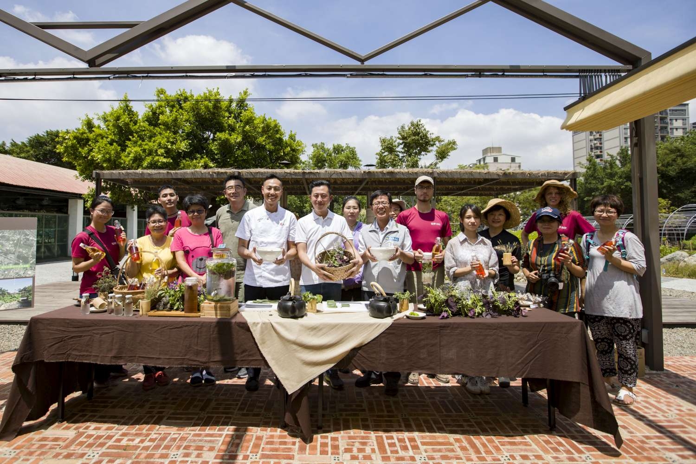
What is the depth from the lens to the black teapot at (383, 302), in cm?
281.6
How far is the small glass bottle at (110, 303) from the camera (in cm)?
295.5
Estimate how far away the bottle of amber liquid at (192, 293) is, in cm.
289.1
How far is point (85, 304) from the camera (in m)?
2.955
